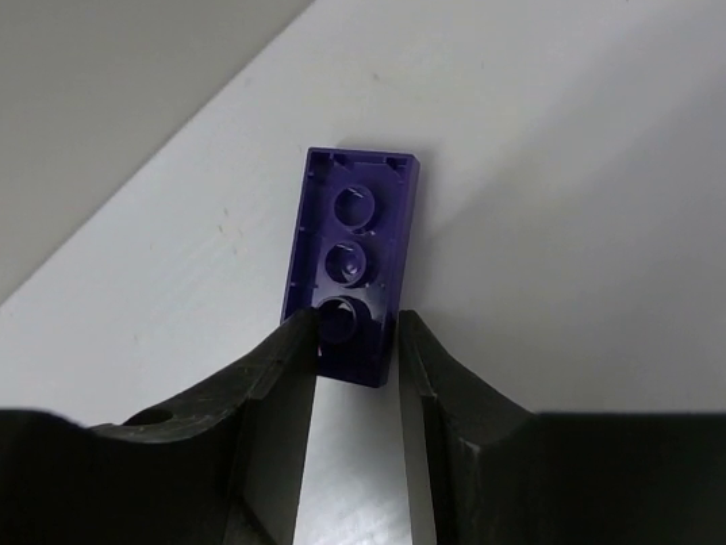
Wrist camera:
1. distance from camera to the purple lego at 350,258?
5.9 in
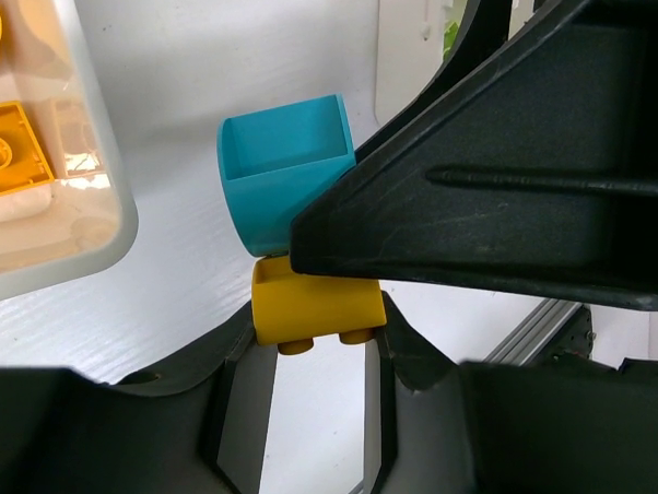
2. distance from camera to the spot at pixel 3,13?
6.1 in
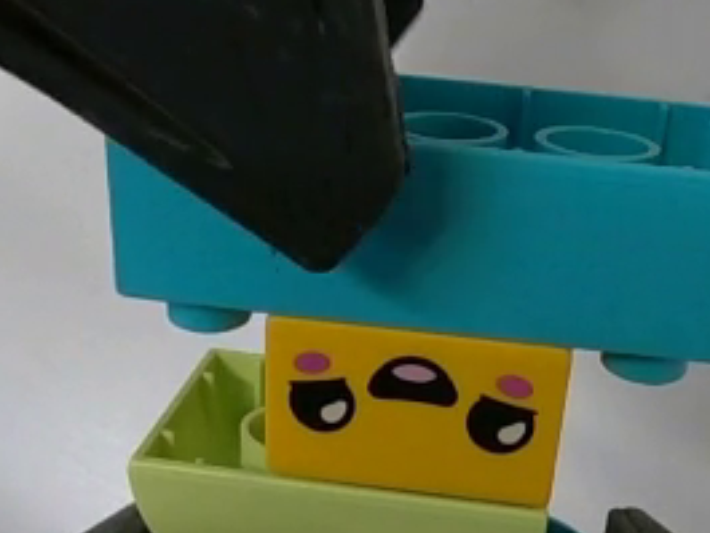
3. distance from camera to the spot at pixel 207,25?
3.4 in
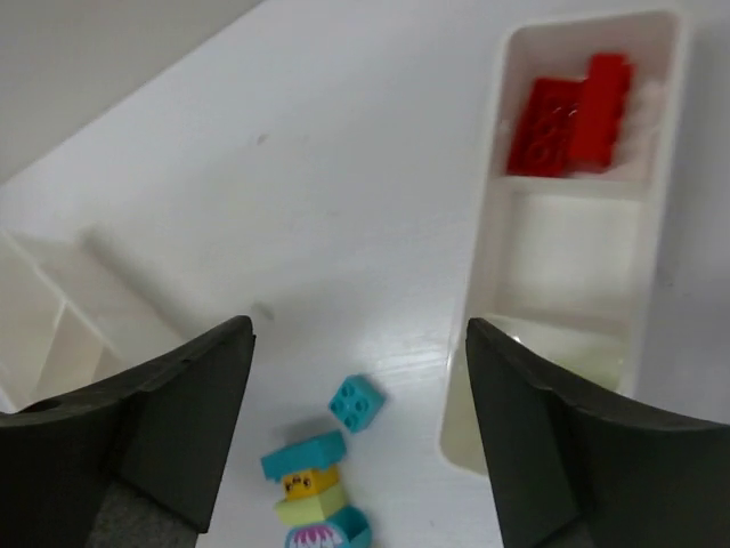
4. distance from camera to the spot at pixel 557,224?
11.7 in
